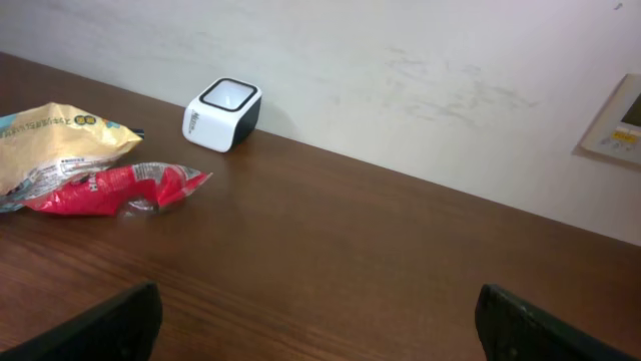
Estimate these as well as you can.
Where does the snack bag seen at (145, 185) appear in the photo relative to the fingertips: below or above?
above

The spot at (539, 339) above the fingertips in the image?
no

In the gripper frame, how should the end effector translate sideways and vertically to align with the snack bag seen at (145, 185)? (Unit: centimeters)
18.1 left, 7.4 down

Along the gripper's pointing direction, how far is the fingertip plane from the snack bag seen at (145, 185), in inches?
9.1

